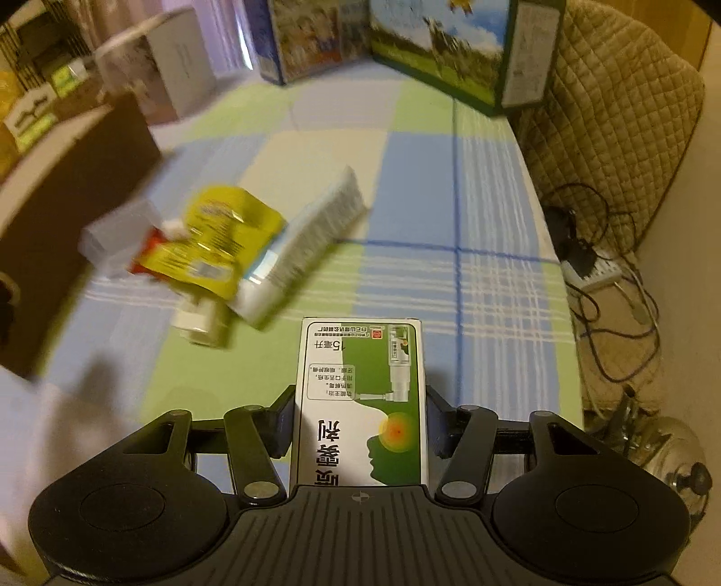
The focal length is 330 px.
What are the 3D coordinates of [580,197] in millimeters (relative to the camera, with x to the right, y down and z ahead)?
(464, -242, 568)

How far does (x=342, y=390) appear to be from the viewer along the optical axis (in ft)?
0.397

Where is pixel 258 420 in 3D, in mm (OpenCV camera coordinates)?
(-31, 32, 94)

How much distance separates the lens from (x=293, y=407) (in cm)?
11.7

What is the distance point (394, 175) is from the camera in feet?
1.001

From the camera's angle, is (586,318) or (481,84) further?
(586,318)

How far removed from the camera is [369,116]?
364 millimetres

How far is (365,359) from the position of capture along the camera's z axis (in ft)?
0.419

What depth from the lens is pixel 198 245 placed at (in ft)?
0.736

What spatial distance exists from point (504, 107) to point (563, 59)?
8.55 inches

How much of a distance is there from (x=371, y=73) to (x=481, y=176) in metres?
0.301

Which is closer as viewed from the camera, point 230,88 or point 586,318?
point 230,88

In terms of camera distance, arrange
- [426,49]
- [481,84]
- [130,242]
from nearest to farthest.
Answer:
[130,242], [481,84], [426,49]

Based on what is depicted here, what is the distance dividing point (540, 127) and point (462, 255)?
1.384 ft

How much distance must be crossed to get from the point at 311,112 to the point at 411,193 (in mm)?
209

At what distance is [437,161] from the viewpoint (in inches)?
12.29

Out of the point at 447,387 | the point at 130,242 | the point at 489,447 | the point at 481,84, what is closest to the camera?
the point at 489,447

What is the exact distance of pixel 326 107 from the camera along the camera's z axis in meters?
0.384

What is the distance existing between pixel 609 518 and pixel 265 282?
22.1cm

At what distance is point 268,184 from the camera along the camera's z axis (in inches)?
12.33

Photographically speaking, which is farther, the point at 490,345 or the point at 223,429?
the point at 490,345

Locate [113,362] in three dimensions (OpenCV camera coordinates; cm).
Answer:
(-20.9, 4.2, 22.6)

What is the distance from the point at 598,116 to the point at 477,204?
43.6 cm
